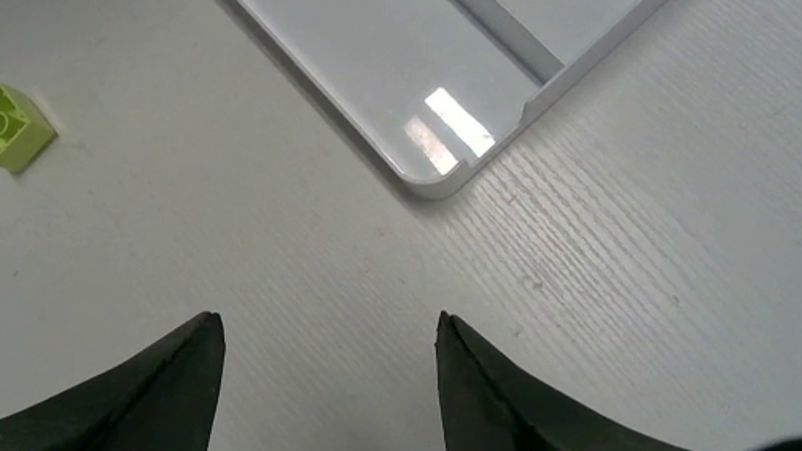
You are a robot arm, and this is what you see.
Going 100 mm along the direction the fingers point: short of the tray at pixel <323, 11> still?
Yes.
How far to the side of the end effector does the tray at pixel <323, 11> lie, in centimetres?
Left by 1.1 cm.
